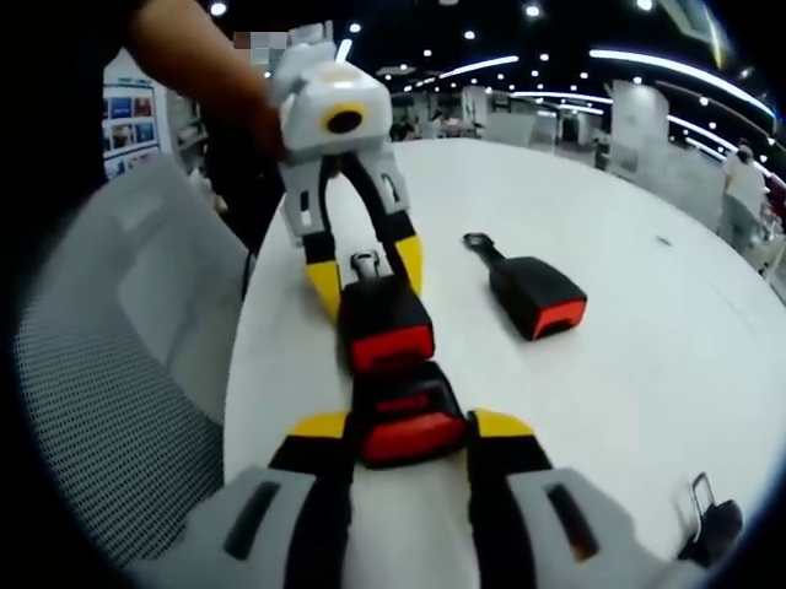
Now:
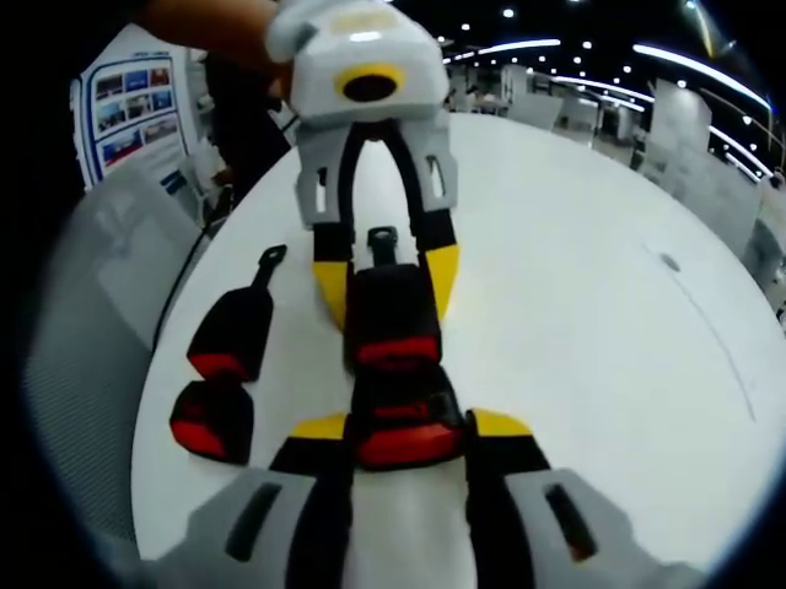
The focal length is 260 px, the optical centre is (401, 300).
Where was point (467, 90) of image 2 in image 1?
[430, 116]
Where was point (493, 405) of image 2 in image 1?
[611, 335]
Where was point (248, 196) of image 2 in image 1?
[277, 216]
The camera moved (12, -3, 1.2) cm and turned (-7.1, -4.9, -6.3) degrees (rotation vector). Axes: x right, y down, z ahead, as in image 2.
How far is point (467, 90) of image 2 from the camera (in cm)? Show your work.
Match in image 1: (430, 116)
Lens distortion: too large to triangulate
Estimated depth ≈ 393.7 cm
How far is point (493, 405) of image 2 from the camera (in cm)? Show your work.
Match in image 1: (611, 335)
Lens distortion: too large to triangulate
Estimated depth ≈ 12.7 cm
